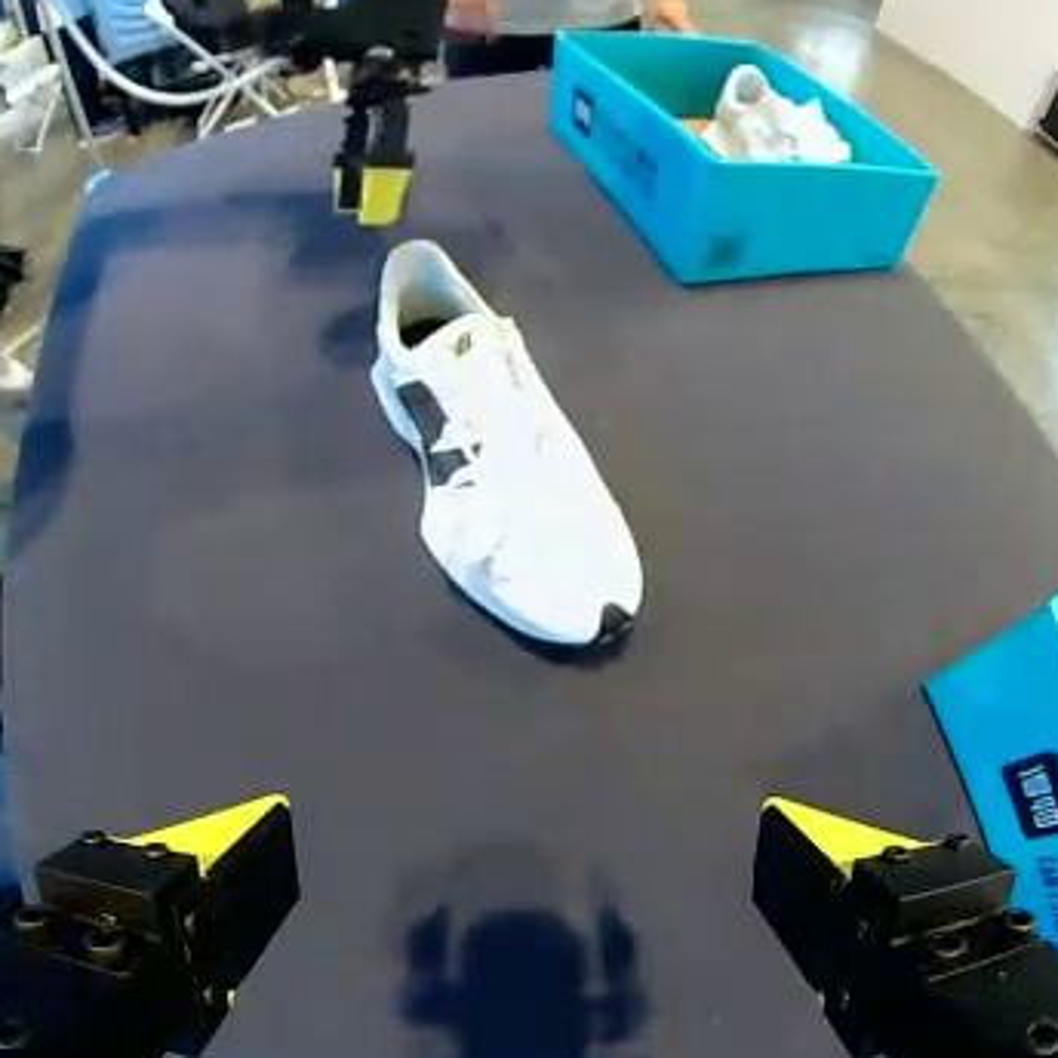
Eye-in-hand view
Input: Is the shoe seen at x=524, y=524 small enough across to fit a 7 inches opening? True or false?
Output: true
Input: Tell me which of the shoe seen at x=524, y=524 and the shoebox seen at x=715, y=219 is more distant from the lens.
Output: the shoebox
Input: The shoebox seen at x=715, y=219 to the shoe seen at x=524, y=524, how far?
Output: Straight line: 35.1 centimeters.
